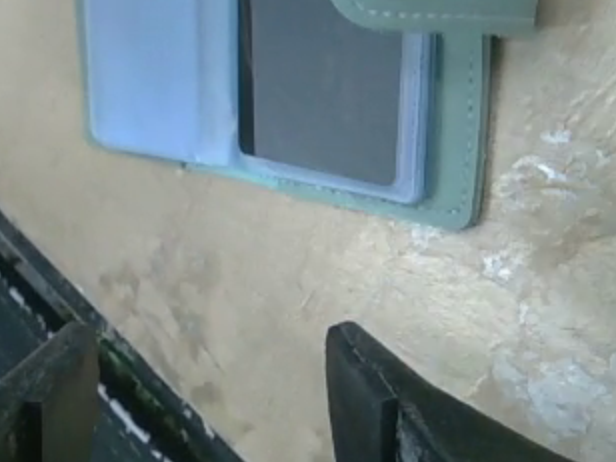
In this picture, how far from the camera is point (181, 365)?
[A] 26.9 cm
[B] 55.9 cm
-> A
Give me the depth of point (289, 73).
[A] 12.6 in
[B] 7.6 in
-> B
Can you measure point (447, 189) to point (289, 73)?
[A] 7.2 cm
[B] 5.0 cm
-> B
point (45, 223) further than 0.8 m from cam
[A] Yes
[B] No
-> B
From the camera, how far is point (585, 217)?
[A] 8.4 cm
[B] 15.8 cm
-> B
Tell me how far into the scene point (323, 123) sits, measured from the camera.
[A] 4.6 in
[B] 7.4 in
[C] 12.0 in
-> B
